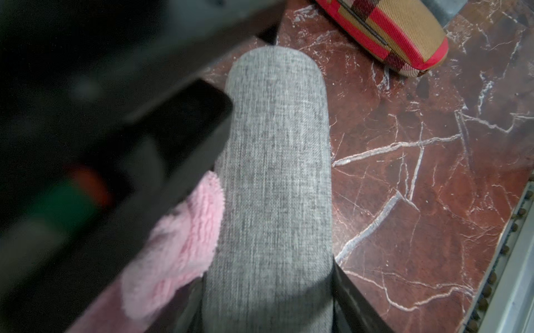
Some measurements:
Fingertips to the plaid case seen at column 390, row 31, what's the distance? I need it in inches. A rough figure will do.
around 8 inches

If I'm looking through this camera, how far away is the grey eyeglass case seen at column 274, row 187? I need it in inches. A rough figure will do.
around 3 inches

